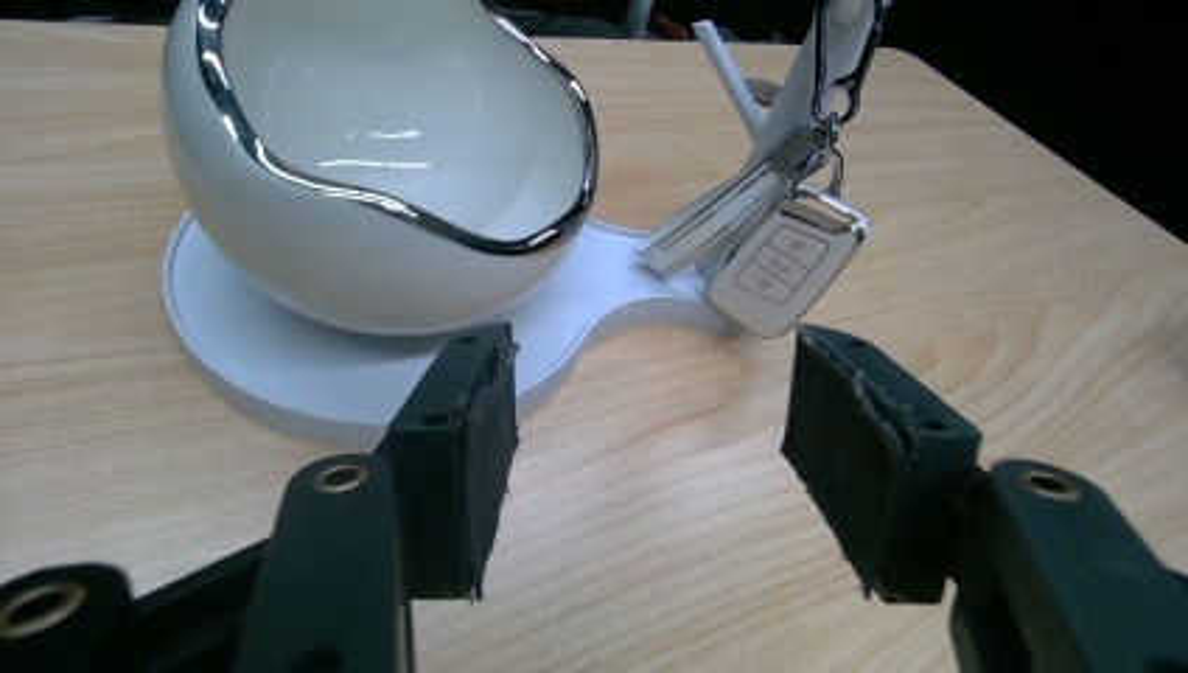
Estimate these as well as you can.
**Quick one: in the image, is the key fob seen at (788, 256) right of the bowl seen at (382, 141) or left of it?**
Right

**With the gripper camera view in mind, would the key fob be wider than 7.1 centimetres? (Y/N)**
N

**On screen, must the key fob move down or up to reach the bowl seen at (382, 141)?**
Up

